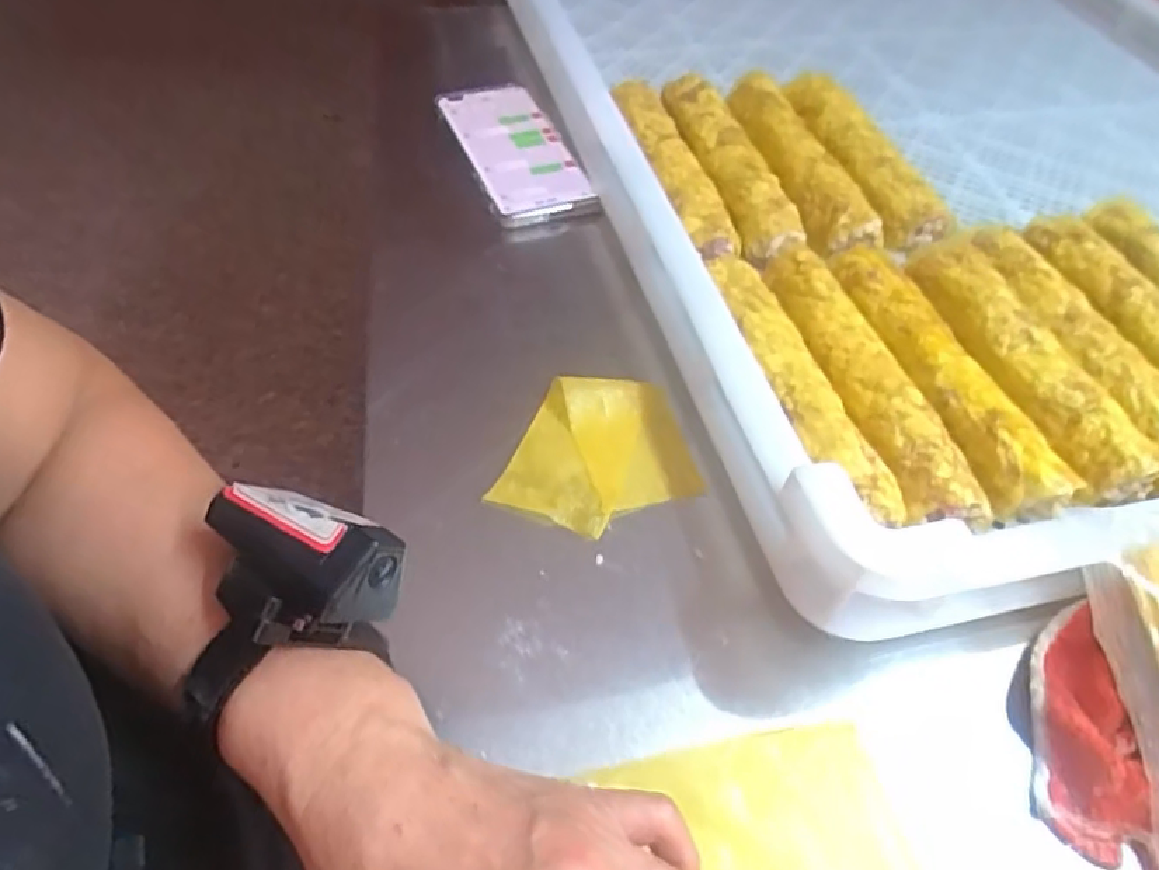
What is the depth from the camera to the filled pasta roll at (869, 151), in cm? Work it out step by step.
Edges: (813, 73), (929, 242)
Physical span across the view ≈ 14.3 cm
Span in the image = sqrt((929 - 813)^2 + (242 - 73)^2) = 205 px
Focal length ≈ 800 px
Distance from the camera = focal length * physical span / span in the image = 800 * 14.3 / 205 = 55.8 cm
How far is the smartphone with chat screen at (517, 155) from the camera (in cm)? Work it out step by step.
Edges: (438, 96), (596, 208)
Physical span across the view ≈ 13.8 cm
Span in the image = sqrt((596 - 438)^2 + (208 - 96)^2) = 194 px
Distance from the camera = focal length * physical span / span in the image = 800 * 13.8 / 194 = 56.9 cm
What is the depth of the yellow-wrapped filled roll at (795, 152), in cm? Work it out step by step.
Edges: (741, 77), (857, 243)
Physical span across the view ≈ 14.0 cm
Span in the image = sqrt((857 - 741)^2 + (243 - 77)^2) = 203 px
Distance from the camera = focal length * physical span / span in the image = 800 * 14.0 / 203 = 55.2 cm
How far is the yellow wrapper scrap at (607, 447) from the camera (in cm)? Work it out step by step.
Edges: (486, 492), (704, 490)
Physical span across the view ≈ 11.2 cm
Span in the image = sqrt((704 - 486)^2 + (492 - 490)^2) = 218 px
Distance from the camera = focal length * physical span / span in the image = 800 * 11.2 / 218 = 41.1 cm
